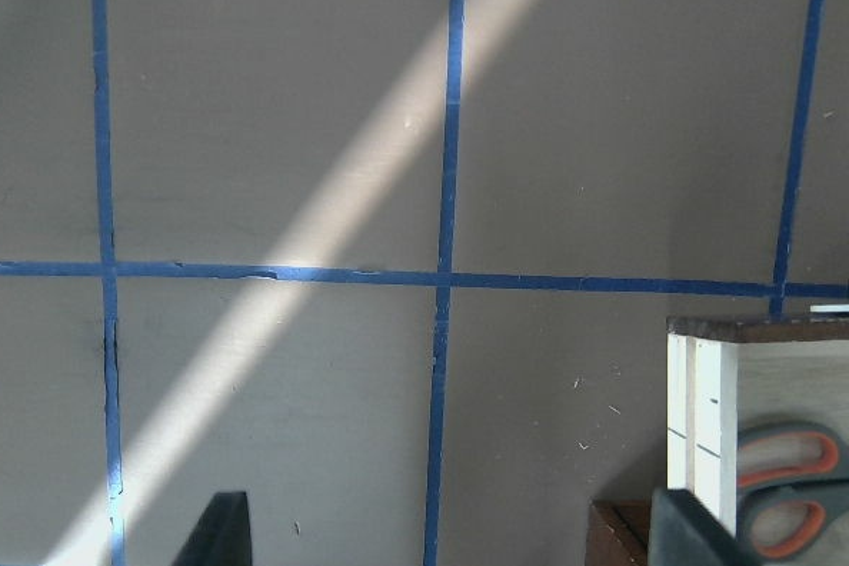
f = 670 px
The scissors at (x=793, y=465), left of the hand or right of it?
right
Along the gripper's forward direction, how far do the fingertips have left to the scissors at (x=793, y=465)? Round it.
roughly 20 centimetres
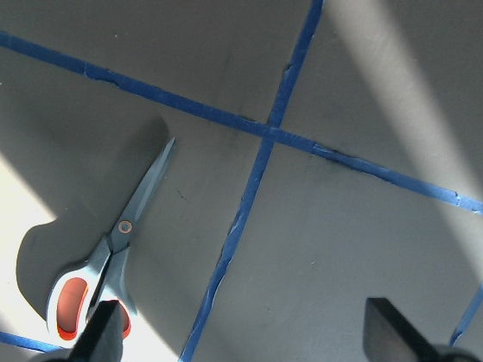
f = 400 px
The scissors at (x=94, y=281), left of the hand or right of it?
left
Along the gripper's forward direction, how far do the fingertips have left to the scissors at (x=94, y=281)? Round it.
roughly 15 centimetres
